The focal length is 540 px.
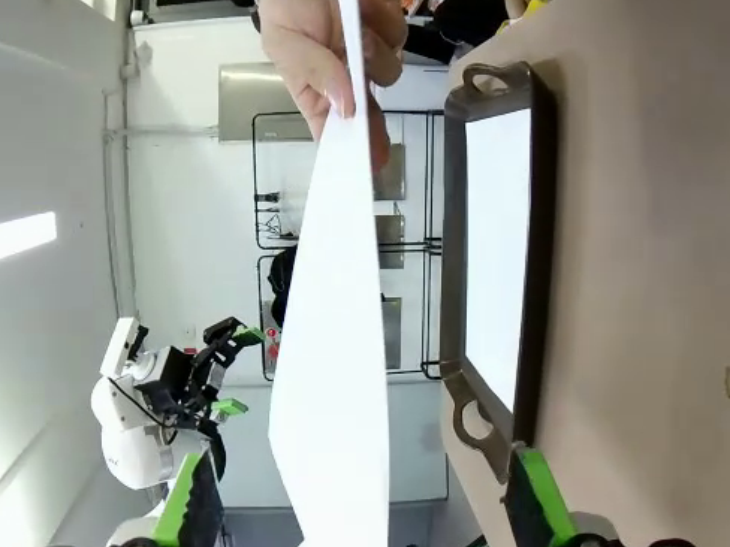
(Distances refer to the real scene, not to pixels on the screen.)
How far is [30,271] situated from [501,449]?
2.928 meters

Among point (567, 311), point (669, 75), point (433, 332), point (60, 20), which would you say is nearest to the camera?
point (669, 75)

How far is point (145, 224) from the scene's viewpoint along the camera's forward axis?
13.889 ft

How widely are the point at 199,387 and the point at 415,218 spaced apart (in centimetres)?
383.7

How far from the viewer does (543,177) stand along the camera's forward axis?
1.368ft

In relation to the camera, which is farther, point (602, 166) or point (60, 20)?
point (60, 20)

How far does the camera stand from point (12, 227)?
96.06 inches

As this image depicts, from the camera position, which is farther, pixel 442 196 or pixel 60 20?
pixel 442 196

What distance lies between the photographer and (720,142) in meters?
0.223

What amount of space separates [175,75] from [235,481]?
3.657 meters

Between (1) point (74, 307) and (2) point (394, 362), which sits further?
(2) point (394, 362)

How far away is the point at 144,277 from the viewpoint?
4.316m

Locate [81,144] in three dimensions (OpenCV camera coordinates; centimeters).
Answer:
(-196.2, -92.0, 332.6)

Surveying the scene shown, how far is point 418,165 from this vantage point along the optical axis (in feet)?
13.991

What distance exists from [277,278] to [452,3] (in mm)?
2500

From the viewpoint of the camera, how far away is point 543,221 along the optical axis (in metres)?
0.426

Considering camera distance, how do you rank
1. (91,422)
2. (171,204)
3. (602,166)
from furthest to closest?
(171,204) → (91,422) → (602,166)

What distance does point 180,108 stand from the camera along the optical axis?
4.072 m

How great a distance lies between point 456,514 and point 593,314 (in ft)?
15.296

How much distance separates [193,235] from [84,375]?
150.0 centimetres

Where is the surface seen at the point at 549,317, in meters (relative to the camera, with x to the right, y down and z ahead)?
(0.160, 0.037, 0.447)

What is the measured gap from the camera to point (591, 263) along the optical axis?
0.370 metres

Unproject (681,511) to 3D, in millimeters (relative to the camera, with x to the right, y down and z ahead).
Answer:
(180, 133, 248)
